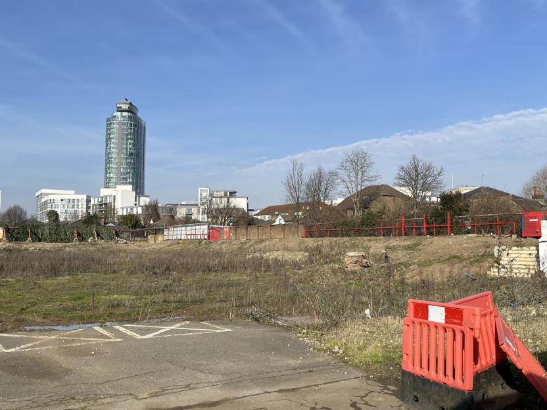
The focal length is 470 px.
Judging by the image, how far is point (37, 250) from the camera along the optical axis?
49.3 m

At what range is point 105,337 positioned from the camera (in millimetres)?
8594

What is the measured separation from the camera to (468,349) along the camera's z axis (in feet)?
15.3

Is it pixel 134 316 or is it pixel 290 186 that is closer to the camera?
pixel 134 316

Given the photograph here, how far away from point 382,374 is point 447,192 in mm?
33082

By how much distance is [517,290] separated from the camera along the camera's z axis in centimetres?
1117

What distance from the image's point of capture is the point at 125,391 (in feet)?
18.6

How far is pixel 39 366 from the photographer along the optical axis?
6723 millimetres

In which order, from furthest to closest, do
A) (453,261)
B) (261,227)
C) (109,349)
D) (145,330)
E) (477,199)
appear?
(261,227), (477,199), (453,261), (145,330), (109,349)

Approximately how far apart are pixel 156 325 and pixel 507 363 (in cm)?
698

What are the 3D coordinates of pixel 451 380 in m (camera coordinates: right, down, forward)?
(1.84, 1.81, 4.82)

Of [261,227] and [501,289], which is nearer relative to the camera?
[501,289]

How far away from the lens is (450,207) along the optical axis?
1346 inches

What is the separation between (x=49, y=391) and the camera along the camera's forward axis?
5645 millimetres

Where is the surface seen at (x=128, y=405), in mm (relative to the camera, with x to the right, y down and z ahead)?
(-1606, 2225, 5184)

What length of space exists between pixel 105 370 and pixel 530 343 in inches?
252

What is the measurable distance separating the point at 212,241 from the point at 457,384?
49464 millimetres

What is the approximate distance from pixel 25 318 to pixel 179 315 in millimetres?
3650

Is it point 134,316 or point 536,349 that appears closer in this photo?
point 536,349

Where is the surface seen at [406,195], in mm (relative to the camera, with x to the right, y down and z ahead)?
(21182, -1517, 74438)

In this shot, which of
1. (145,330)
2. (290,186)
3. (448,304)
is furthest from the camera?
(290,186)

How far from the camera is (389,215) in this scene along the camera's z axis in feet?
139

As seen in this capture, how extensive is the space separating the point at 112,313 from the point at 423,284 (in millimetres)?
9005
